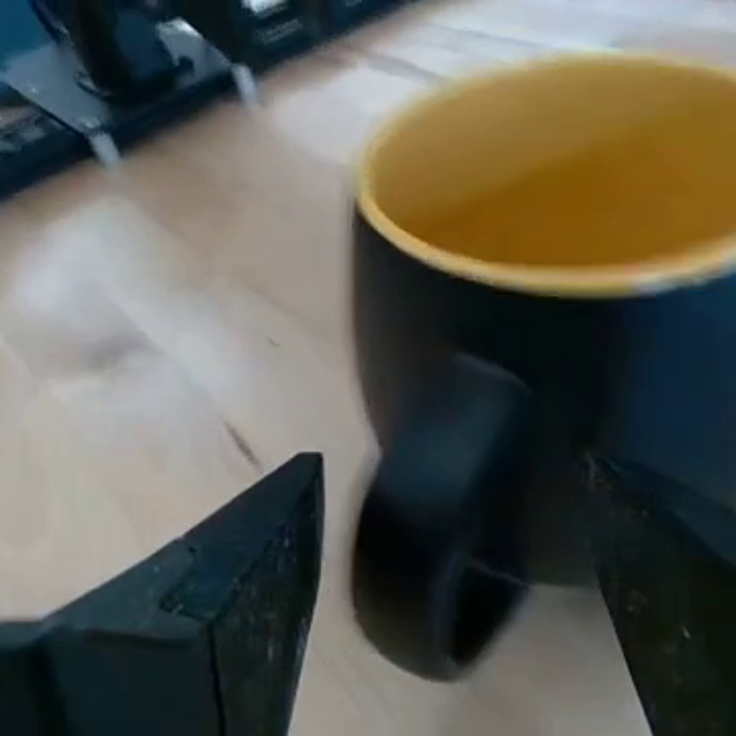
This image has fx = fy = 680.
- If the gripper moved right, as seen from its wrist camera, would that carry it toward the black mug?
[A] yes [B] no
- [A] yes
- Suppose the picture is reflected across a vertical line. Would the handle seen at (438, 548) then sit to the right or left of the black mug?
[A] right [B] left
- [A] right
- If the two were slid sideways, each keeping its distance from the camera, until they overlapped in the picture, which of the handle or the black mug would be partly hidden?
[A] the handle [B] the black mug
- [B] the black mug
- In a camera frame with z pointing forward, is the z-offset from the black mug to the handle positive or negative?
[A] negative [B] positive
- [A] negative
